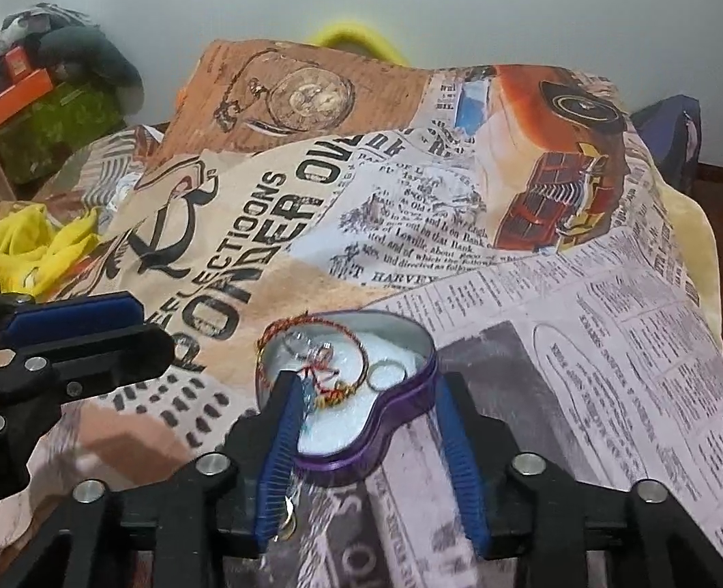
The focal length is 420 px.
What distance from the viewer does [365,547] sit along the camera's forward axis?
17.1cm

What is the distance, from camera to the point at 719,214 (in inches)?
46.02

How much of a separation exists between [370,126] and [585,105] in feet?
1.127

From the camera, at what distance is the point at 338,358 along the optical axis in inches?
9.20

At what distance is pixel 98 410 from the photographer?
8.31 inches

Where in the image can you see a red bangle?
(311, 324)

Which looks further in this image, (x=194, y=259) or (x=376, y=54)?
(x=376, y=54)

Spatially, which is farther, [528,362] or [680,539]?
[528,362]

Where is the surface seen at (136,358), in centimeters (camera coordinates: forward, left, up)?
(11.8, 7.0, -2.1)

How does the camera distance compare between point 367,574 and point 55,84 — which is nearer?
point 367,574

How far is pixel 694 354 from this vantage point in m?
0.218

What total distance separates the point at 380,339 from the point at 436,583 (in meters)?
0.136

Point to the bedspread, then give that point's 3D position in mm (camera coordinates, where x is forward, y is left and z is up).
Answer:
(548, 308), at (258, -123, -10)

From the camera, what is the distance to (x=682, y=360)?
21.6 cm

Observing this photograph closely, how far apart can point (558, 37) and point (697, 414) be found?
134.2cm

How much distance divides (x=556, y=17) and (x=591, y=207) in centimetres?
111.5

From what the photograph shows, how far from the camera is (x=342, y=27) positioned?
46.59 inches

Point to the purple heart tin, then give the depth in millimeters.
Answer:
[372, 444], 194 millimeters

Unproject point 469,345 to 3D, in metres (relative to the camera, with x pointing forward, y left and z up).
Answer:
(0.251, -0.066, -0.031)

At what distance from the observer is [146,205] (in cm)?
53.6
